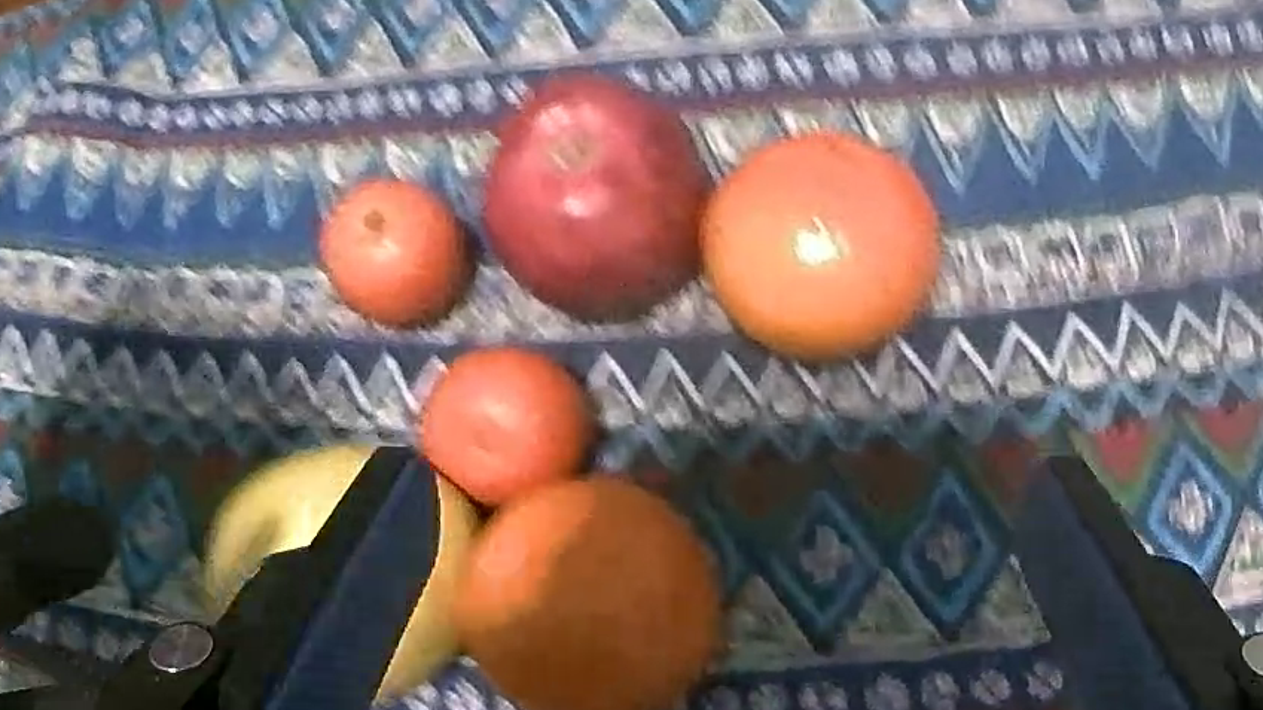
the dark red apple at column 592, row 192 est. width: 6.2 cm.
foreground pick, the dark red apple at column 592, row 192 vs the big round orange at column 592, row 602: The big round orange.
